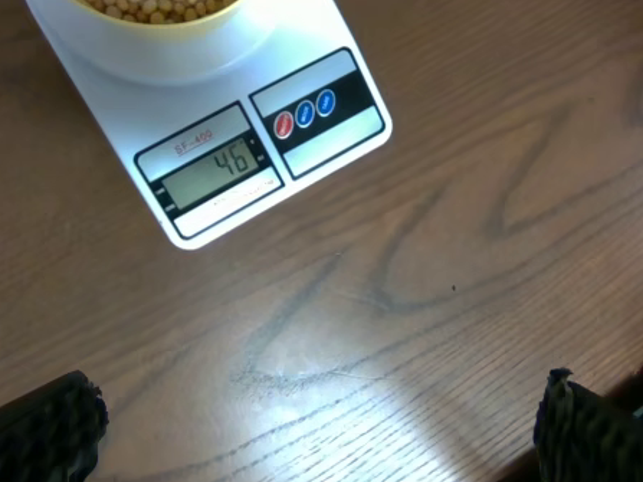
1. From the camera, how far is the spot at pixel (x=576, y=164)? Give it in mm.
About 333 millimetres from the camera.
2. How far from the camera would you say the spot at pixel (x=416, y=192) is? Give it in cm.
The camera is 31.1 centimetres from the spot at pixel (x=416, y=192).
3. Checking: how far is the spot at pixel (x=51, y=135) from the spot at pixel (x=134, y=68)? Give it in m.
roughly 0.075 metres
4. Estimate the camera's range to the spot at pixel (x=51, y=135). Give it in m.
It's 0.269 metres away.
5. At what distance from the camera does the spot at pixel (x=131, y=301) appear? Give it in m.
The depth is 0.279 metres.
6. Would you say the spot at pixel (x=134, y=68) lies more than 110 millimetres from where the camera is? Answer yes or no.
Yes.
